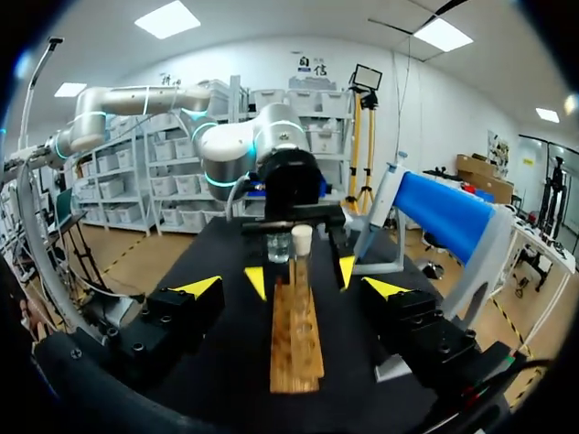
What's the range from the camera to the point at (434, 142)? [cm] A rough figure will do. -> roughly 216 cm
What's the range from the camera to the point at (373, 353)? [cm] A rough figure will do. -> roughly 24 cm
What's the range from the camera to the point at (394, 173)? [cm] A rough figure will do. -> roughly 29 cm
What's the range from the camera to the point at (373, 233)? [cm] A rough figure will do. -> roughly 35 cm
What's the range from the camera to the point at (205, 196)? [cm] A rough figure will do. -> roughly 197 cm
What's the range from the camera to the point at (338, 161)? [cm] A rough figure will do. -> roughly 230 cm
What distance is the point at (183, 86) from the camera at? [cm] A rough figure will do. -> roughly 46 cm
